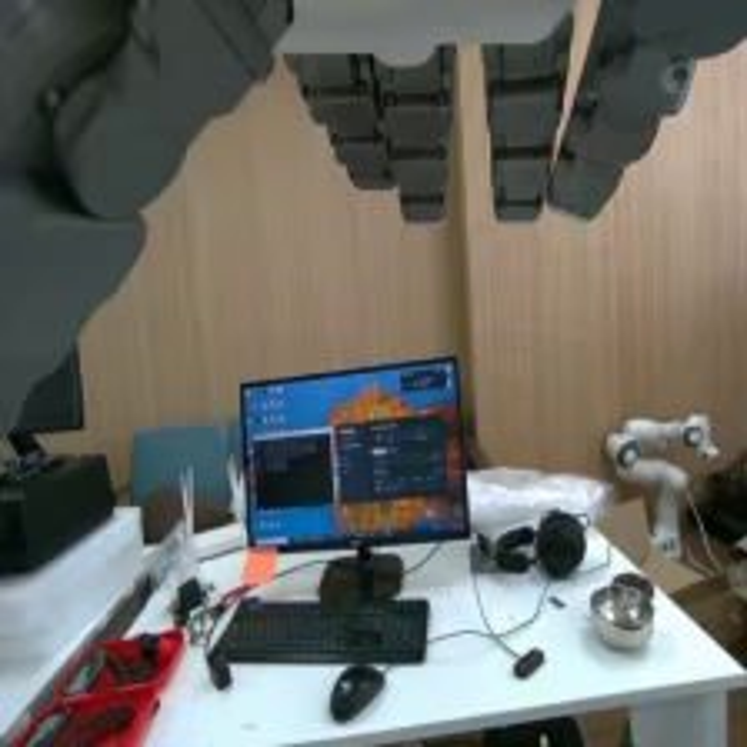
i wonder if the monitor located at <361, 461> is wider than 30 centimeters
yes
